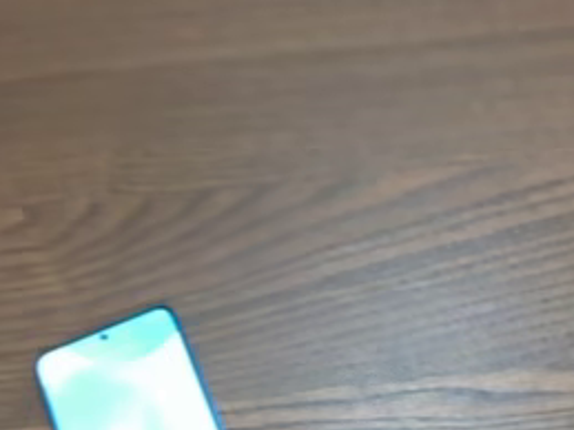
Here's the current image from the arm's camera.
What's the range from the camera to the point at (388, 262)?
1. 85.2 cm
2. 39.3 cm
2.
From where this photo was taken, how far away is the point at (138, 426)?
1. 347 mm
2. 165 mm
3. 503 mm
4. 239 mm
1.
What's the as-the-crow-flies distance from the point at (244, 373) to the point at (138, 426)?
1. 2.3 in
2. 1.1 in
1.
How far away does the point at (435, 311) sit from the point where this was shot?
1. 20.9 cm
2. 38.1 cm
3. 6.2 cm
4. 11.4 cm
2.
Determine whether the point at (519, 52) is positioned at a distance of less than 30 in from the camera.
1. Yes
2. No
1.
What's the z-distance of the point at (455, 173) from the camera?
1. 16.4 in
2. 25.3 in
1.
